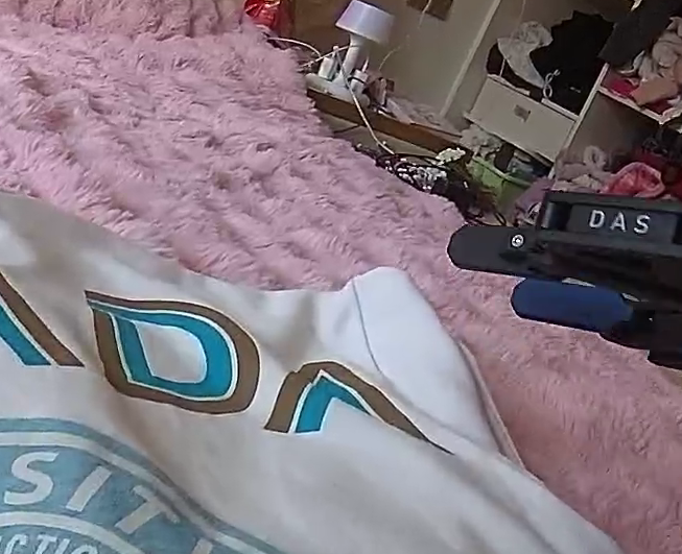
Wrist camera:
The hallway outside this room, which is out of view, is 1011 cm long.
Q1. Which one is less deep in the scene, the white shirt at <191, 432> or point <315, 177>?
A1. the white shirt at <191, 432>

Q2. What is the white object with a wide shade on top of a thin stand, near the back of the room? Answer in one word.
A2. Lamp

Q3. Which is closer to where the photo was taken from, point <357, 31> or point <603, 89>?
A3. point <357, 31>

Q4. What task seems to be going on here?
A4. Handling or folding clothing

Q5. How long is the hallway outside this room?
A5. 1011 cm

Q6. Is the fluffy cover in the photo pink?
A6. Yes, it is pink.

